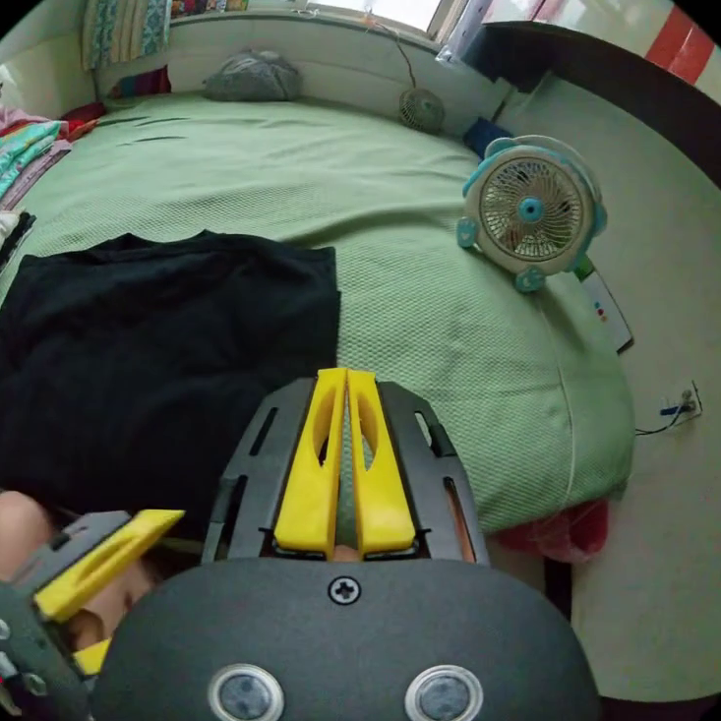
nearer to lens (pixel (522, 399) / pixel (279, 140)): Pixel (522, 399).
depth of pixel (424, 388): 32.7 centimeters.
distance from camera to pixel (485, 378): 38.0 centimeters.
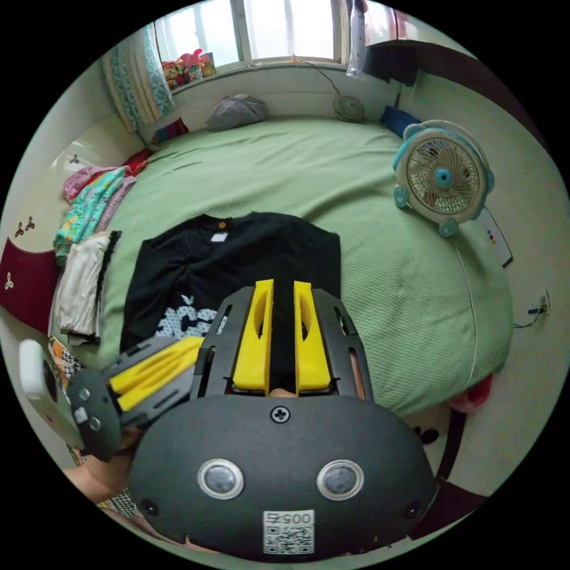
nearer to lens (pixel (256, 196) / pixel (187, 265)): Pixel (187, 265).
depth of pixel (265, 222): 34.8 centimeters.
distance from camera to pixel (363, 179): 38.9 centimeters.
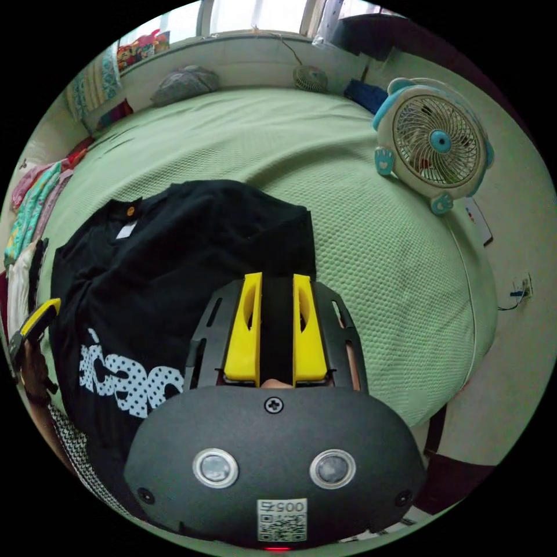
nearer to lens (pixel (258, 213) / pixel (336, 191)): Pixel (258, 213).
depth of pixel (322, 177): 21.9 centimeters.
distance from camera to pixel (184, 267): 15.7 centimeters.
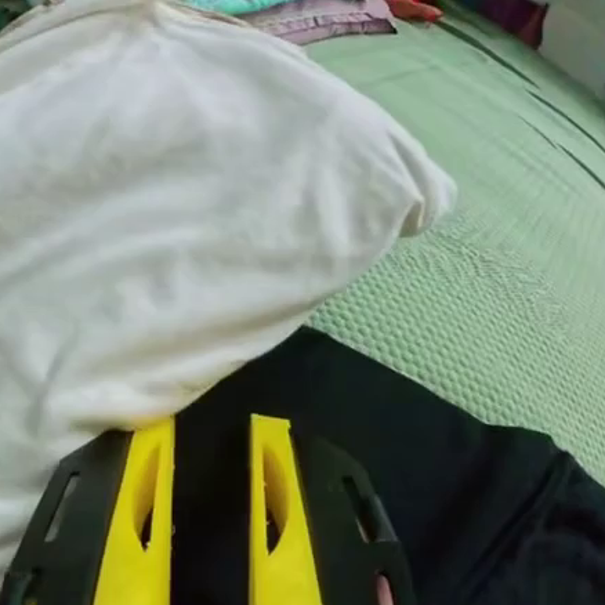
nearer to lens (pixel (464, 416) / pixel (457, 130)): Pixel (464, 416).
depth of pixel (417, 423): 17.7 centimeters.
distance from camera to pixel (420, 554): 14.0 centimeters.
